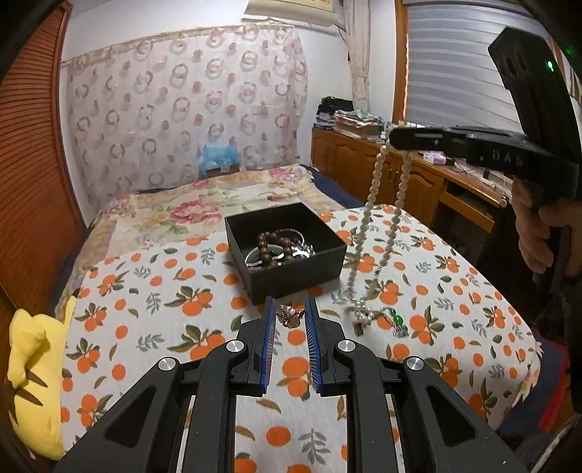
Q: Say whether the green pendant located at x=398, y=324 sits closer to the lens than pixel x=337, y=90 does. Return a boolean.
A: True
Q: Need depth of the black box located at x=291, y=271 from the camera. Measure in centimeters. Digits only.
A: 25.5
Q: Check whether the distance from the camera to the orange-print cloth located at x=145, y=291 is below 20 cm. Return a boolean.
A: False
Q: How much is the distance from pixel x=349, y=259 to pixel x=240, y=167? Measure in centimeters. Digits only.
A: 197.0
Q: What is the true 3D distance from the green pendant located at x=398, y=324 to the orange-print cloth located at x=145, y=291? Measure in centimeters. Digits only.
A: 34.3
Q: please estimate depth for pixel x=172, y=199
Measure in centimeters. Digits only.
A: 116.8
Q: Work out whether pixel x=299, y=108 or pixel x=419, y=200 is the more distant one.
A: pixel x=299, y=108
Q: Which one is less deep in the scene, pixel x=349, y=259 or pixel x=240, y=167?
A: pixel x=349, y=259
